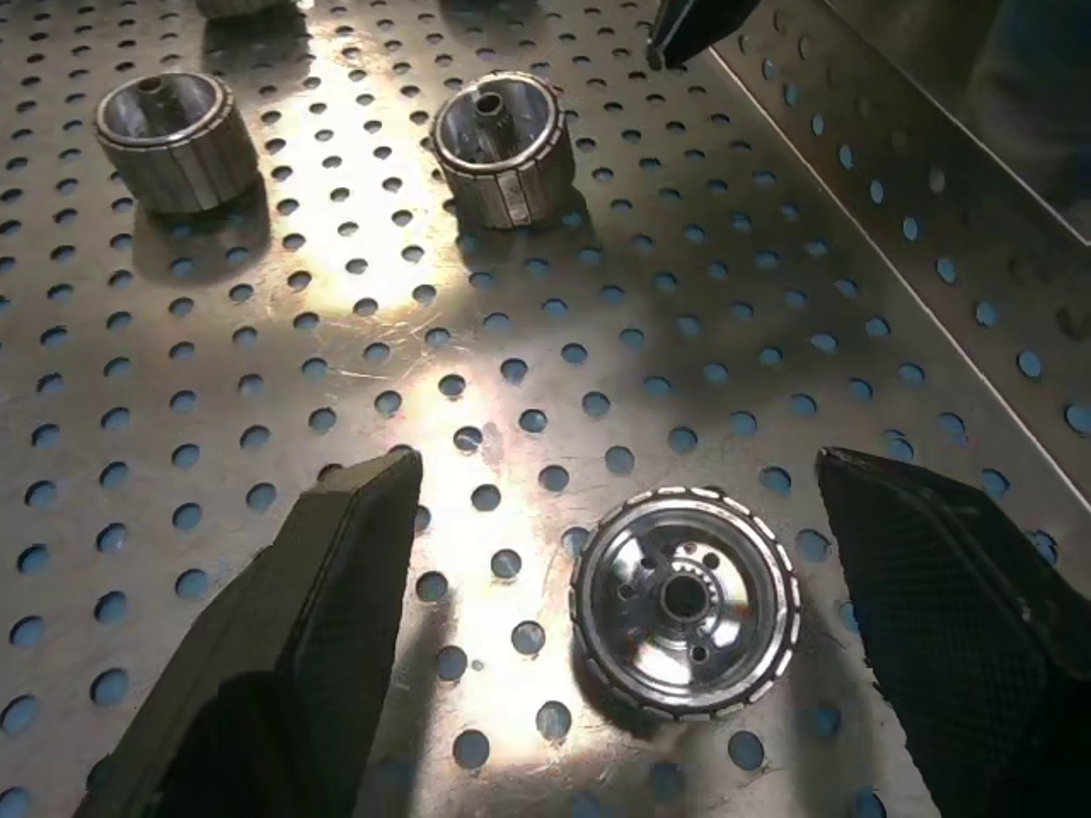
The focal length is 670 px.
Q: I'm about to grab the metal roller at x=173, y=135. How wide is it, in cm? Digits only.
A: 3.5
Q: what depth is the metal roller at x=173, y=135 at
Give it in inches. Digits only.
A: 6.7
